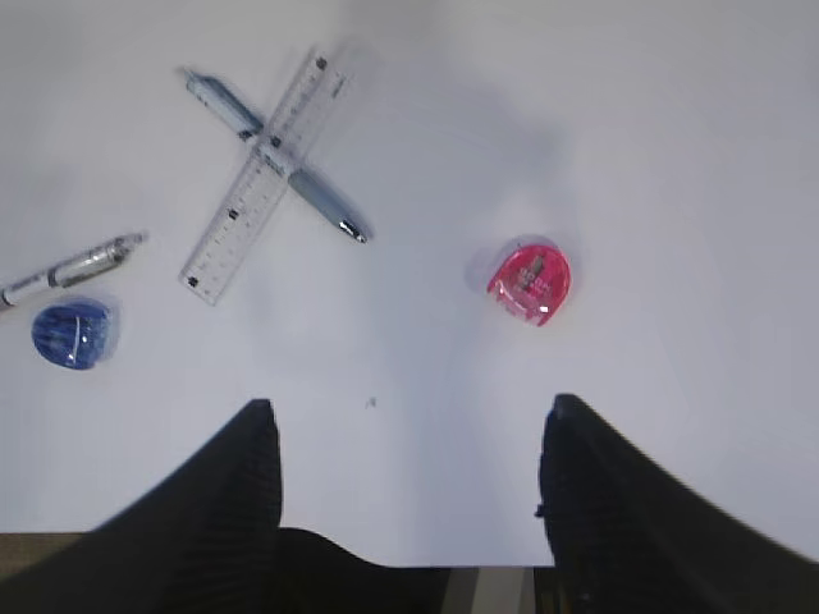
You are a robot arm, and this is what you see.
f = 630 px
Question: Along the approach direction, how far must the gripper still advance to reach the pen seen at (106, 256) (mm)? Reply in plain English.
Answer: Measured along the approach axis, the fingertips are short of the pen seen at (106, 256) by 254mm.

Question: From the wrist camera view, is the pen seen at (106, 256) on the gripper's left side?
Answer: Yes.

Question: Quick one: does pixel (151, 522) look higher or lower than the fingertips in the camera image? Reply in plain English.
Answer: Pixel (151, 522) is lower in the camera image.

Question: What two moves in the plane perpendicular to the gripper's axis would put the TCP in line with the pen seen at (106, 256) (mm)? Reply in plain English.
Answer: In the gripper's own frame, pointing the fingers straight at the pen seen at (106, 256) calls for a shift of 173mm to the left and 68mm down.

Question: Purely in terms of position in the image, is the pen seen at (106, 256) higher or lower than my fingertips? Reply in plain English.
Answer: The pen seen at (106, 256) is higher in the image.

